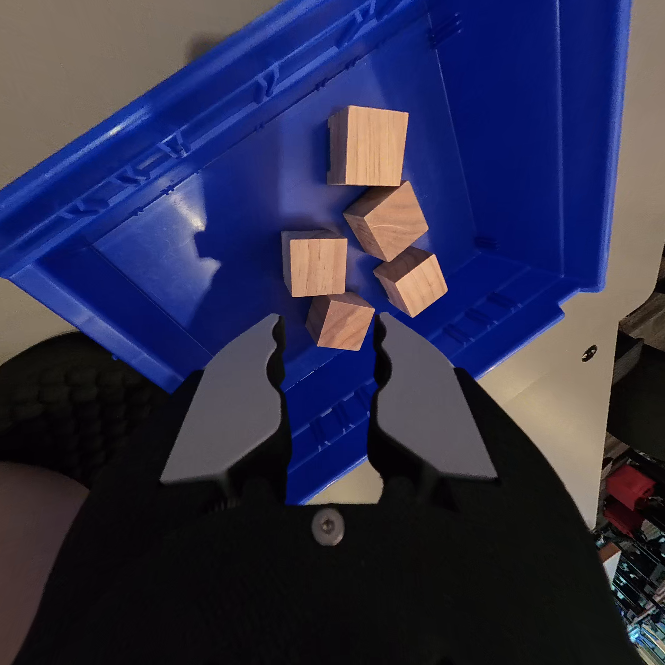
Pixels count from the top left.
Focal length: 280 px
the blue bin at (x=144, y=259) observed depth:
0.188 m.
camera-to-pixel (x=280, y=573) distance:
0.045 m.
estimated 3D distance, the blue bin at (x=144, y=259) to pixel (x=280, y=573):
0.206 m.
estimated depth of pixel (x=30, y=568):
0.167 m.
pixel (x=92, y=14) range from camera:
0.137 m.
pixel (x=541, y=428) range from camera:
0.573 m.
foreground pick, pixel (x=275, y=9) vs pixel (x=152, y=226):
Pixel (x=275, y=9).
